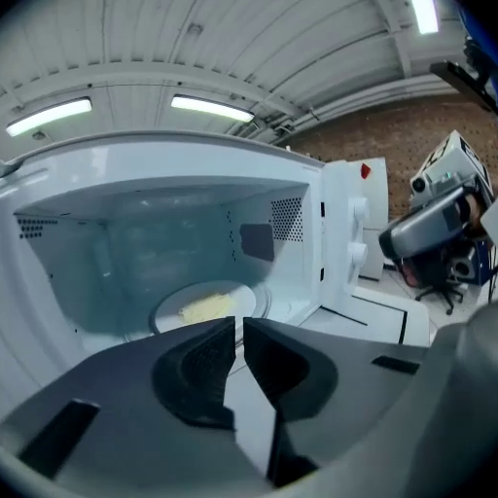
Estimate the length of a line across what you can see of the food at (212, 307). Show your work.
True span ≈ 8.0 cm
Edges: (181, 318), (233, 300)
Span in the image = √((233 - 181)² + (318 - 300)²) = 55 px
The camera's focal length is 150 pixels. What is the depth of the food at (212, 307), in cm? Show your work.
Distance = focal length · true span / span in the image = 150 · 8.0 / 55 = 21.8 cm
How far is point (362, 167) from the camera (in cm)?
128.6
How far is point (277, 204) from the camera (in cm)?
22.5
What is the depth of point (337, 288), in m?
0.211
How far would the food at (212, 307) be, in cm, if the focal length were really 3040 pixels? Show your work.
Distance = focal length · true span / span in the image = 3040 · 8.0 / 55 = 442.2 cm
